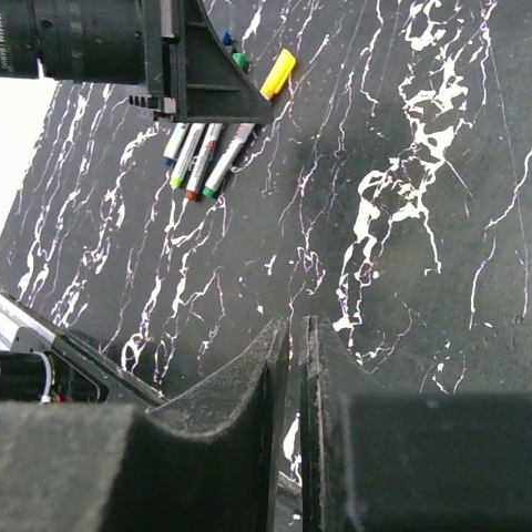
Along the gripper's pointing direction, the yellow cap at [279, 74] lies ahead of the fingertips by 30 centimeters.
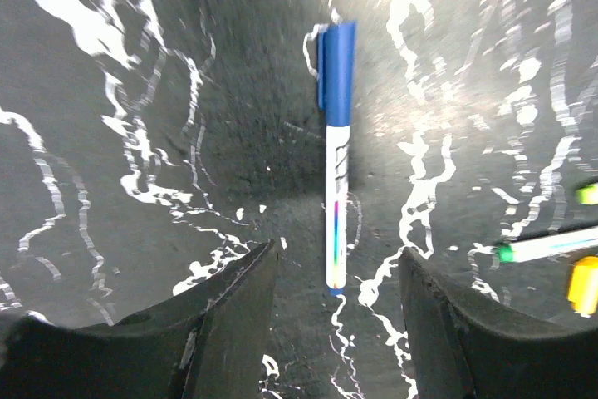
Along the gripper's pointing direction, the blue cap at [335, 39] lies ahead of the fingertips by 4 centimeters.
